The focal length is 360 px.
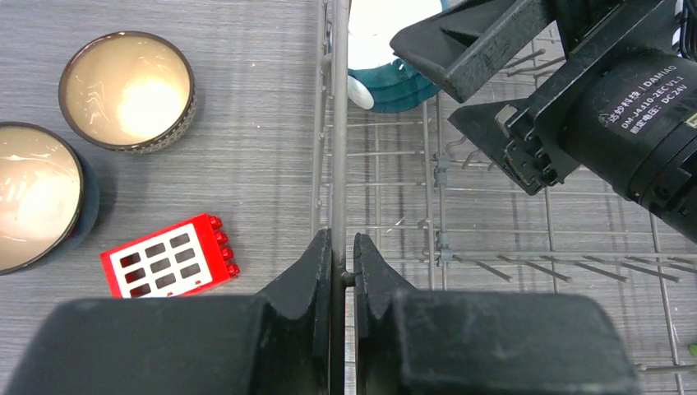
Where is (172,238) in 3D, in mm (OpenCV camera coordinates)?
(-154, 33, 310)

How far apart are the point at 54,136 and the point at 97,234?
0.321ft

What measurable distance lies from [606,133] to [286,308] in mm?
152

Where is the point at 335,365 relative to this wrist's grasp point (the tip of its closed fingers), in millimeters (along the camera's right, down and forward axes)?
(-1, 32, -42)

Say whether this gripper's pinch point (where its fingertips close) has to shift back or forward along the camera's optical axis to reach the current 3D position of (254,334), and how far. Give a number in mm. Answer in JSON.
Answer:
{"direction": "back", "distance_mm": 115}

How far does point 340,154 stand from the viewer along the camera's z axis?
130 millimetres

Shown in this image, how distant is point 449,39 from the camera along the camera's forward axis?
0.581 ft

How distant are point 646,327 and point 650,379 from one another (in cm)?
4.9

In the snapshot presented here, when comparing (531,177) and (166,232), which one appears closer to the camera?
(531,177)

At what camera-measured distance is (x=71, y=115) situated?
30.0 cm

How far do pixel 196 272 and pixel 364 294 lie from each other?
263mm

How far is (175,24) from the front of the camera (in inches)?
15.23

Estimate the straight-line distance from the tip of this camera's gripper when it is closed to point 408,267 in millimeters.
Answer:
220

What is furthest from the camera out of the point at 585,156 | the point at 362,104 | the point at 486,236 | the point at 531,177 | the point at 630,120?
the point at 486,236

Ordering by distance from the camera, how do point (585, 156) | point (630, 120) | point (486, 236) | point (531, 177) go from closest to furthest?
point (630, 120) < point (585, 156) < point (531, 177) < point (486, 236)

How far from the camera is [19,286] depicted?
32.0cm

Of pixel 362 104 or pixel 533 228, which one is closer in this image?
pixel 362 104

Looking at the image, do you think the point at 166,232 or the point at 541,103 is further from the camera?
the point at 166,232

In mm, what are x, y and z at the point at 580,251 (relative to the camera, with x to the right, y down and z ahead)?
(244, 54, 369)

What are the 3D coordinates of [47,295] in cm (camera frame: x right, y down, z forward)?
(-27.5, 8.7, 32.1)

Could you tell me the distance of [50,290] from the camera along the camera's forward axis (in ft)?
1.056

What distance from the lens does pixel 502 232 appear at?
36.9cm

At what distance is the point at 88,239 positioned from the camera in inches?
13.14

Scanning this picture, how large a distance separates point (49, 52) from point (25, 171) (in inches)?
5.83

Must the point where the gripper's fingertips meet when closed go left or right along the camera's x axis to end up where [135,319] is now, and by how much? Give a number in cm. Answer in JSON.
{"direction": "left", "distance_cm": 1.7}

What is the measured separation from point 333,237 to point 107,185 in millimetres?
320

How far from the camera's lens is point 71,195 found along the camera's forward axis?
0.329 meters
